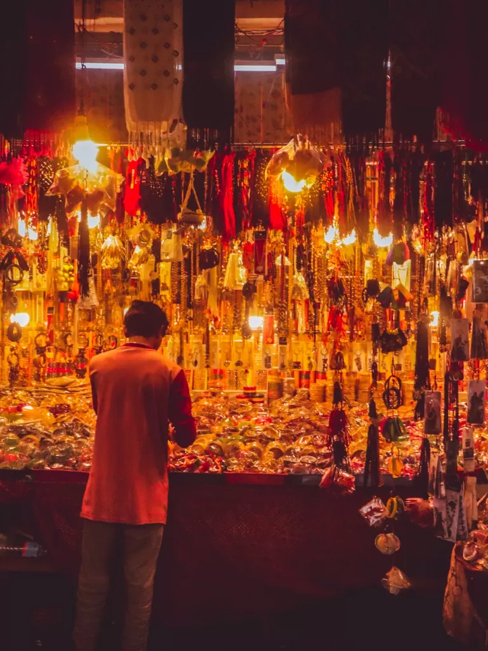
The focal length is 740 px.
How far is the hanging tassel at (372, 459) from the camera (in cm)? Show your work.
Opposite edges: (372, 421), (372, 489)
Real span ≈ 31.9 cm
Span in pixels = 489 - 421 = 68 px
Distance from the camera = focal length × real span / span in pixels = 740 × 31.9 / 68 = 347.1 cm
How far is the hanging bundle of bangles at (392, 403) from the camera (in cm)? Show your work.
Opposite edges: (387, 378), (396, 442)
Real span ≈ 30.6 cm
Span in pixels = √((396 - 387)² + (442 - 378)²) = 65 px
Distance from the camera = focal length × real span / span in pixels = 740 × 30.6 / 65 = 348.4 cm
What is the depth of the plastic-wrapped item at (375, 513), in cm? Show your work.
Opposite edges: (363, 505), (380, 525)
Real span ≈ 11.5 cm
Span in pixels = √((380 - 363)² + (525 - 505)²) = 26 px
Distance from the camera = focal length × real span / span in pixels = 740 × 11.5 / 26 = 327.3 cm
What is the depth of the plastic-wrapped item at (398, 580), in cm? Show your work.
Opposite edges: (390, 568), (409, 587)
Real span ≈ 11.9 cm
Span in pixels = √((409 - 390)² + (587 - 568)²) = 27 px
Distance from the camera = focal length × real span / span in pixels = 740 × 11.9 / 27 = 326.1 cm
